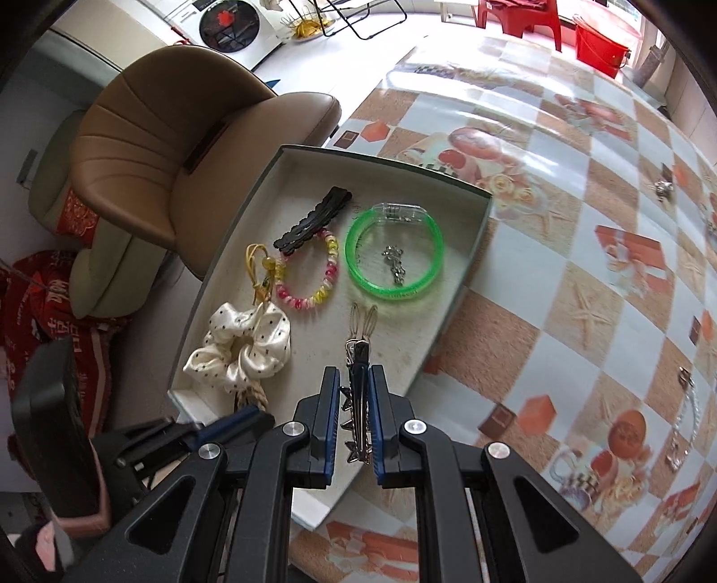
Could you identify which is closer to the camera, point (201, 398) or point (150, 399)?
point (201, 398)

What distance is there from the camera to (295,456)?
6.9cm

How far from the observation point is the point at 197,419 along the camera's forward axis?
0.776 feet

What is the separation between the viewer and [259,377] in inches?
8.43

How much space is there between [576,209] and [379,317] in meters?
0.20

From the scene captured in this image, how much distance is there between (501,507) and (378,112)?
1.111 ft

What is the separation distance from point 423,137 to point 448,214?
0.10 metres

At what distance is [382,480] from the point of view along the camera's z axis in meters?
0.06

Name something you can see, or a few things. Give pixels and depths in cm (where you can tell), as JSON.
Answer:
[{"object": "pearl chain", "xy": [685, 417]}, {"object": "brown leather chair", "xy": [170, 148], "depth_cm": 58.1}, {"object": "spiked metal hair clip", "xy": [357, 403], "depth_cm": 11.5}, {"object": "checkered tablecloth", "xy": [582, 268], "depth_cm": 16.3}]

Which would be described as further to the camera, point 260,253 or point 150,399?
point 150,399

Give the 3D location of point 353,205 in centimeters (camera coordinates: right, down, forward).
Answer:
(0.2, -9.1, 23.6)

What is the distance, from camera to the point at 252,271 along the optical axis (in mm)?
212

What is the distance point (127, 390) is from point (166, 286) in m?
0.76

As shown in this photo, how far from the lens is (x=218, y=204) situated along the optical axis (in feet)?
1.63

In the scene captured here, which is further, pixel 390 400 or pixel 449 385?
pixel 449 385

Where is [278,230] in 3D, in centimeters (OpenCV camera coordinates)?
(-7.3, -7.7, 26.2)

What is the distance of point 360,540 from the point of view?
0.598 feet

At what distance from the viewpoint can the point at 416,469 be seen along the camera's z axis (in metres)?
0.06
